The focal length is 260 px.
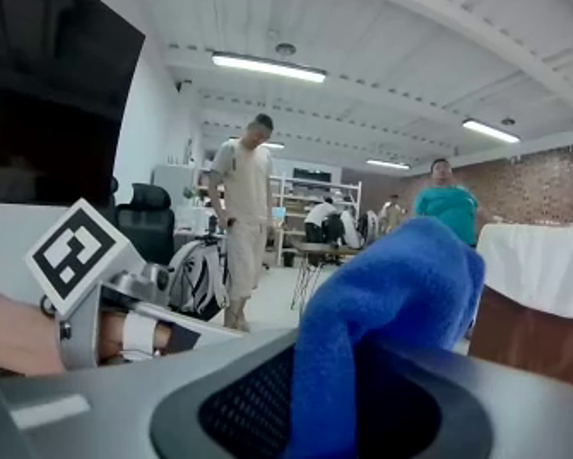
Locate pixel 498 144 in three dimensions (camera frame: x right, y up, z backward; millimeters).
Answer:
(4056, 1594, -3791)

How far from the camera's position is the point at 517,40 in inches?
59.15

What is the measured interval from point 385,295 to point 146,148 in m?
3.419

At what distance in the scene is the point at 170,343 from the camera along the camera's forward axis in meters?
0.160

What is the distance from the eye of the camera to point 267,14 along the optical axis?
80.81 inches

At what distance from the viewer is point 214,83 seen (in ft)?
11.891

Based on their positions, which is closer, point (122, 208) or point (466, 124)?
point (122, 208)

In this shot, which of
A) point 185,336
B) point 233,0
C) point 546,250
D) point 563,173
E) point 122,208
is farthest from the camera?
point 563,173

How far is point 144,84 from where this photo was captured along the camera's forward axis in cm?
249.5

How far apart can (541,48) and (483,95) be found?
119.3 cm

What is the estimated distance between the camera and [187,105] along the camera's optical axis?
366.8 cm

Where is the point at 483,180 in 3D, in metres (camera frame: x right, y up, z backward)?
(3.985, 0.946, -4.269)

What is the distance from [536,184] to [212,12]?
5.329 metres

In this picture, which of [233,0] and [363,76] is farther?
[363,76]

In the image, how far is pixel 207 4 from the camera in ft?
6.416

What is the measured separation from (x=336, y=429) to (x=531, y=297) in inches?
31.49

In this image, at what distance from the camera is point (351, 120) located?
4.387 metres

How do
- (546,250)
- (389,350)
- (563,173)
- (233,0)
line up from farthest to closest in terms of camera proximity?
1. (563,173)
2. (233,0)
3. (546,250)
4. (389,350)

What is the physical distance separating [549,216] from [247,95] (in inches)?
212.64

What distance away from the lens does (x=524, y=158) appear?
3.357 m

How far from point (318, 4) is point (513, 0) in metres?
1.716

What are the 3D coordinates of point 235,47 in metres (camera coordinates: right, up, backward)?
(-0.681, 2.146, -2.673)

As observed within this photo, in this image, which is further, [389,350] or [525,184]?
[525,184]
